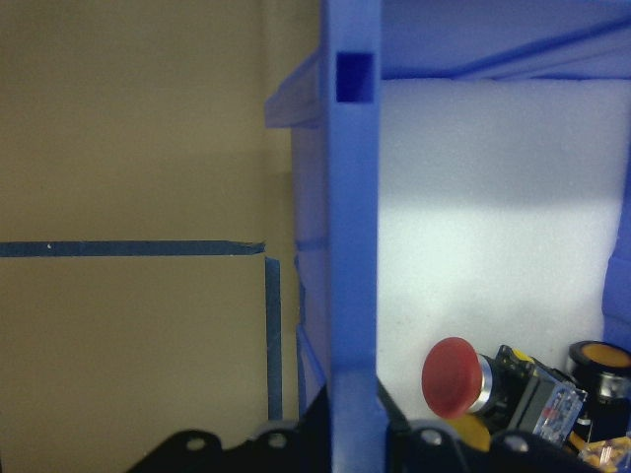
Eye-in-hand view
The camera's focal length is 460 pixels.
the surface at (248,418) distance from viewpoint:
0.32 m.
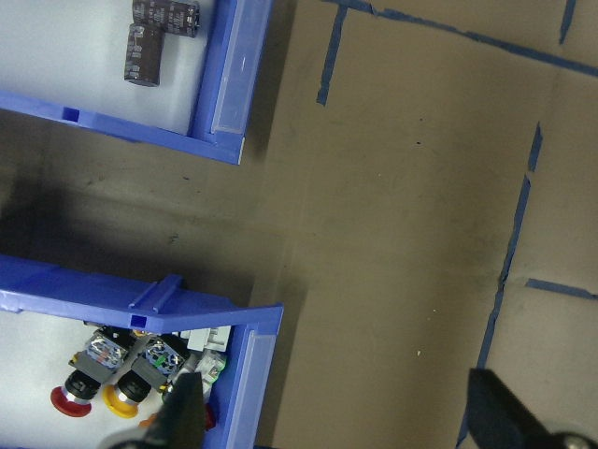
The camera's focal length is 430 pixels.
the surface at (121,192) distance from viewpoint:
0.43 m.
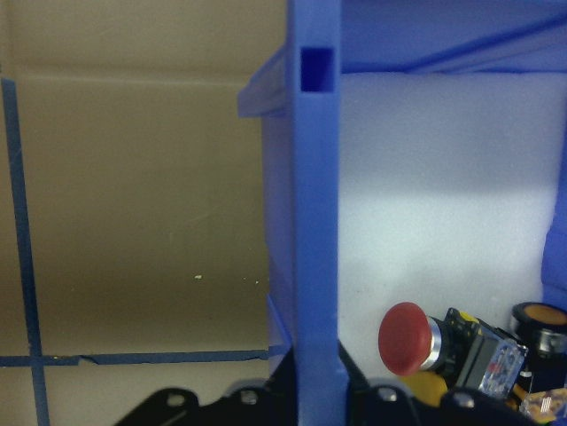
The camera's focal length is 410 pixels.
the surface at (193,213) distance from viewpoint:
0.34 m.
